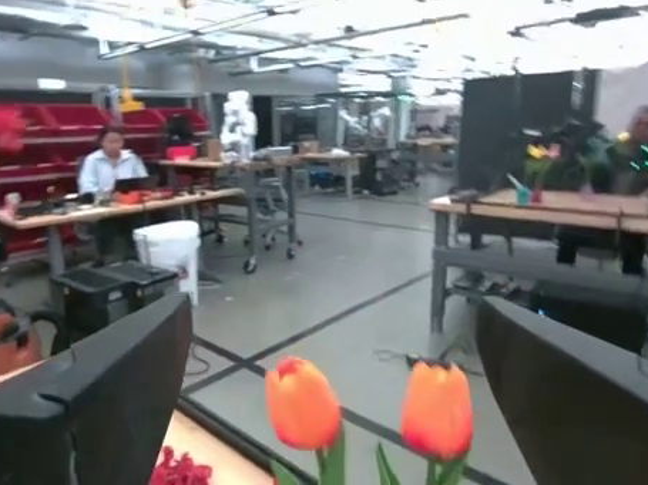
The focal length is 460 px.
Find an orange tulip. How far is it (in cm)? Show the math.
Location: (305, 408)
Endpoints: (295, 357), (310, 450)
Size in the image = √((310 - 295)² + (450 - 357)²) = 94 px
Physical size ≈ 4.6 cm
Distance = focal length × physical size / size in the image = 460 × 4.6 / 94 = 22.5 cm
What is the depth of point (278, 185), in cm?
459.1
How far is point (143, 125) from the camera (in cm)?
466.8
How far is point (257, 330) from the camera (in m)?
2.938
